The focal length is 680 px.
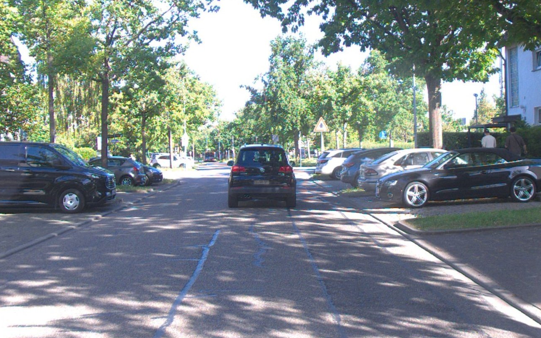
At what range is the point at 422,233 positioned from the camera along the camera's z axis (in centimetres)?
1224

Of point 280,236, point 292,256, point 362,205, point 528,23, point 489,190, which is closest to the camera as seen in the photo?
point 292,256

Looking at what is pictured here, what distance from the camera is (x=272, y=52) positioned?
64.5 m

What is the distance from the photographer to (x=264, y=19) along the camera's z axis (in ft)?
74.6

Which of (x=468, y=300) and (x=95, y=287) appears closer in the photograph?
(x=468, y=300)

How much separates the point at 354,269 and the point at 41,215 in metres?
12.3

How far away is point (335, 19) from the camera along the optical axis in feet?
85.6

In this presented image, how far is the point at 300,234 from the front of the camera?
1247 centimetres

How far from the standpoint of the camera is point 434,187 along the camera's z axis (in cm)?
1693

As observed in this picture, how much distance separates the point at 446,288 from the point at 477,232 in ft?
14.8

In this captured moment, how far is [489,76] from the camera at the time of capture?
23259mm

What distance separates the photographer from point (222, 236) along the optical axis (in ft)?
40.0

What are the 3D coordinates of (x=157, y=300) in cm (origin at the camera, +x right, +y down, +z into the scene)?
(-119, 133, 727)

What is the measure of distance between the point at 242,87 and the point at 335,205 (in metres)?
49.9

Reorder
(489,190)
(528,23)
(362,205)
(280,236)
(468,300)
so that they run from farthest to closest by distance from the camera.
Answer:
1. (362,205)
2. (489,190)
3. (528,23)
4. (280,236)
5. (468,300)

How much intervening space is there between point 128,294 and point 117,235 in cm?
601

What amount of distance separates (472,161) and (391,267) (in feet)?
33.8

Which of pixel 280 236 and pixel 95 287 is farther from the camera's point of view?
pixel 280 236

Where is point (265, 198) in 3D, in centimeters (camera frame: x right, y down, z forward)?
(-14, 72, 1762)

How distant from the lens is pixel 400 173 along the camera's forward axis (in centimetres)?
1744

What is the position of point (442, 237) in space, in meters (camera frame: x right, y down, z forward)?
(2.96, 1.12, 11.60)

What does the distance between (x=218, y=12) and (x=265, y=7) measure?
28.6 ft

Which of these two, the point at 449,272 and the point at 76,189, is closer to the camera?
the point at 449,272
